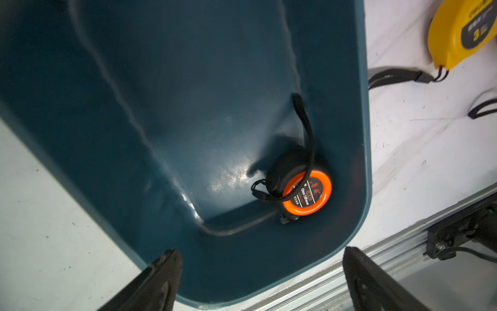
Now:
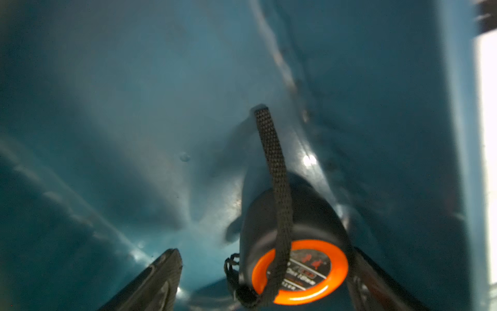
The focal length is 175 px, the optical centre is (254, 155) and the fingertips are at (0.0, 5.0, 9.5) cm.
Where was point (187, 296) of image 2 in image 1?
[201, 220]
